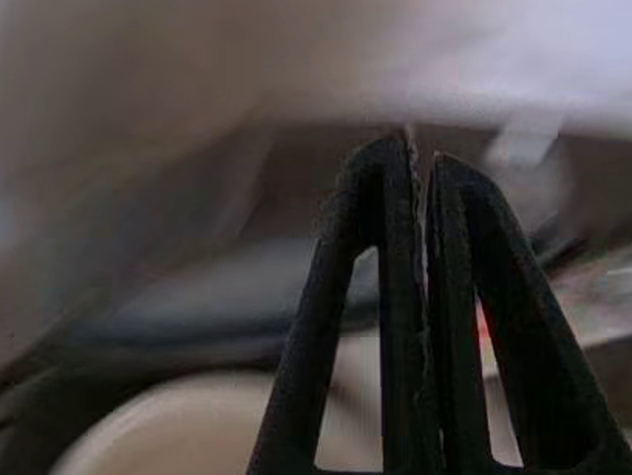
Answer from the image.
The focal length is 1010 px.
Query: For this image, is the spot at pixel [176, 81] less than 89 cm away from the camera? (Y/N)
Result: Y
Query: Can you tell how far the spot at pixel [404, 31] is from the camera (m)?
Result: 0.672 m
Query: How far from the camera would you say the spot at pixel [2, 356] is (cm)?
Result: 66.9 cm
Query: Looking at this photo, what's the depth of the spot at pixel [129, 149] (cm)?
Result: 60.5 cm
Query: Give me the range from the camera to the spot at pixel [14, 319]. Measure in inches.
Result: 25.8 in
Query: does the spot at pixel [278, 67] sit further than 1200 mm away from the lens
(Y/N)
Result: N
